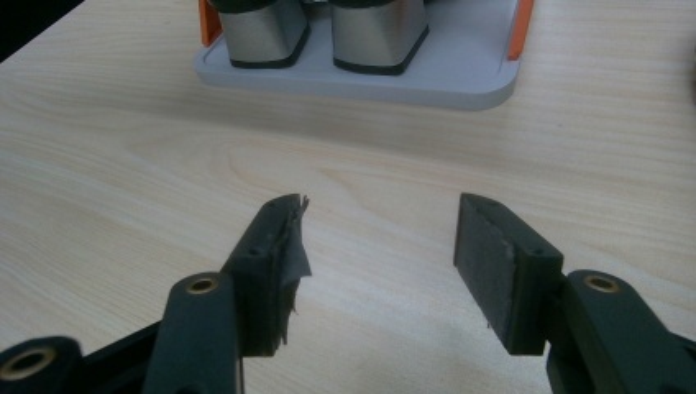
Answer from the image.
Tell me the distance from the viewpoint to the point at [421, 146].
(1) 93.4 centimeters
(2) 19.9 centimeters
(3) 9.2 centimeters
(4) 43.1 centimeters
2
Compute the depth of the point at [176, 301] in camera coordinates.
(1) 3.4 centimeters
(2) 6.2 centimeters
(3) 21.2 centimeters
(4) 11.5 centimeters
2
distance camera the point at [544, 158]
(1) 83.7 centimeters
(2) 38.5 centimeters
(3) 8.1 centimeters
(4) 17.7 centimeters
4
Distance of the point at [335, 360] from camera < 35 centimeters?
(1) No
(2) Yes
2
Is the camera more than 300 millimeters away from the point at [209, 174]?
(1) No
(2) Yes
1
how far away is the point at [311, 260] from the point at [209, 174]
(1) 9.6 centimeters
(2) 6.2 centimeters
1
